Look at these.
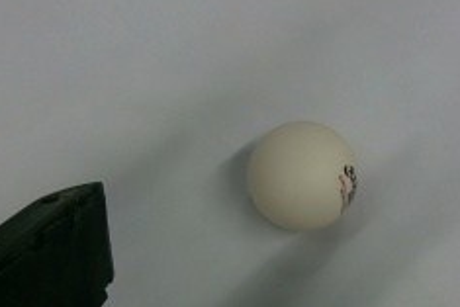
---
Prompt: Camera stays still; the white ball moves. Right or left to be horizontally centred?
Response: Left.

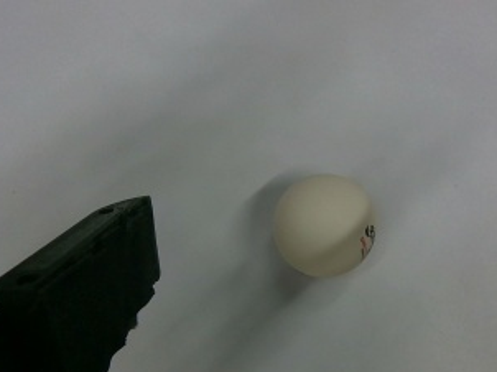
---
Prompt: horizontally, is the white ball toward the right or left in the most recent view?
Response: Right.

